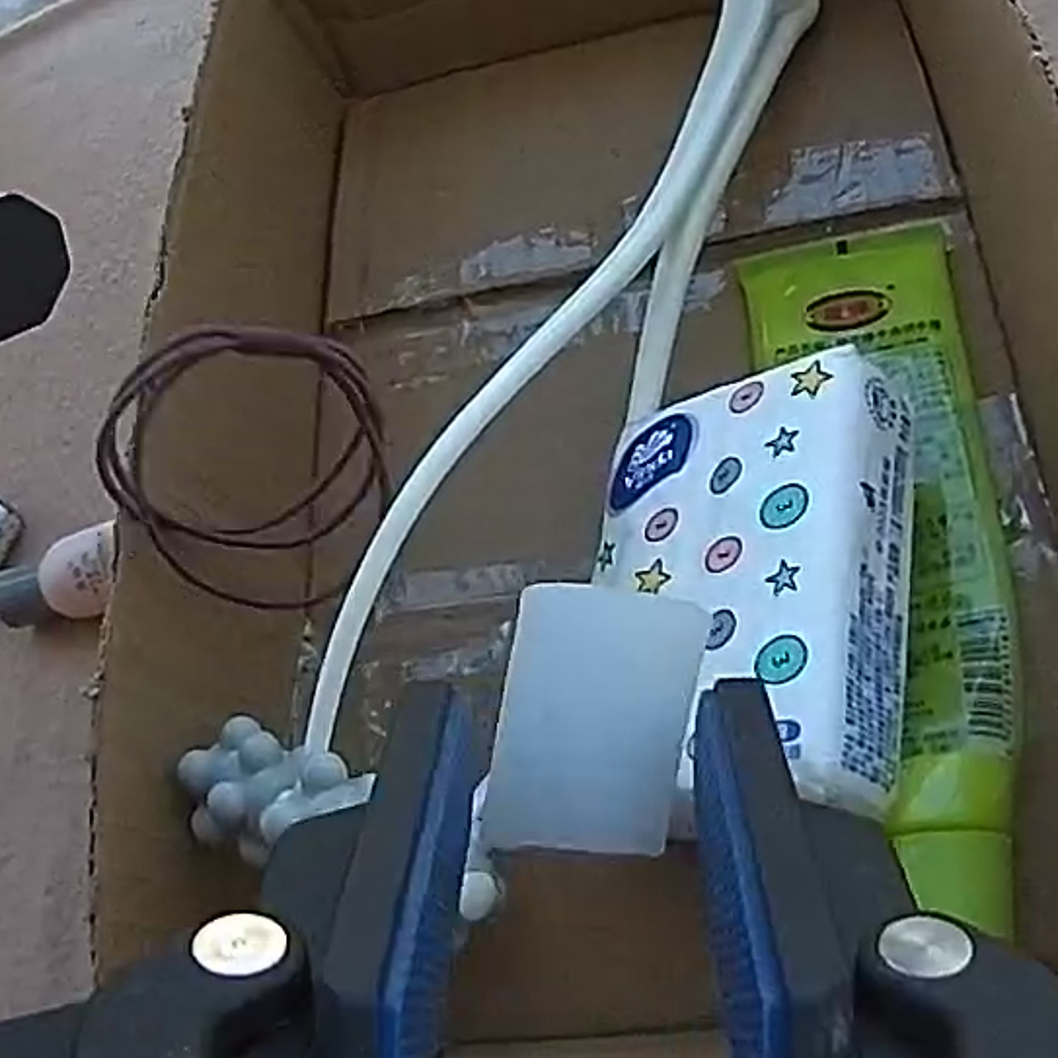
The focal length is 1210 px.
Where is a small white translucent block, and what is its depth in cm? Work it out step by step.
Position in the image: (595, 733)
Opposite edges: (569, 853), (618, 589)
Span in pixels = √((618 − 569)² + (853 − 589)²) = 269 px
Real span ≈ 2.7 cm
Distance = focal length × real span / span in pixels = 1210 × 2.7 / 269 = 12.1 cm
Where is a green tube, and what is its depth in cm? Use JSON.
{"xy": [936, 460], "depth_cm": 21.3}
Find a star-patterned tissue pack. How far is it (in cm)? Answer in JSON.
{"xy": [780, 538], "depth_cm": 17.9}
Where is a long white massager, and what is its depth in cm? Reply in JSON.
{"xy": [692, 207], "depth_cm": 24.4}
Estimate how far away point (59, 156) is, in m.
0.373
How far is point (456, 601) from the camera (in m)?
0.243
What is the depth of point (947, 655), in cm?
18.7
